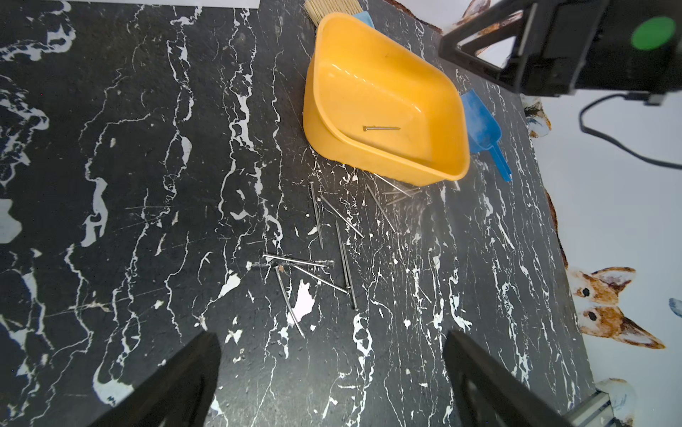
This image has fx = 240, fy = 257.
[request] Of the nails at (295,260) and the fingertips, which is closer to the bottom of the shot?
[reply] the fingertips
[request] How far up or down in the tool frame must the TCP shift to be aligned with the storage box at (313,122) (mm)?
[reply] 50 up
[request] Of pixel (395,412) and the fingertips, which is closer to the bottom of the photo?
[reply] pixel (395,412)
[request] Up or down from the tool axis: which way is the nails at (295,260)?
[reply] down
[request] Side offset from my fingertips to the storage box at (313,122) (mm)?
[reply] 21 left
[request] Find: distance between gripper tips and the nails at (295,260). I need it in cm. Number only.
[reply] 16.0
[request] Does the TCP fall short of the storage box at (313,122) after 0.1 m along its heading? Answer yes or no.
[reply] yes
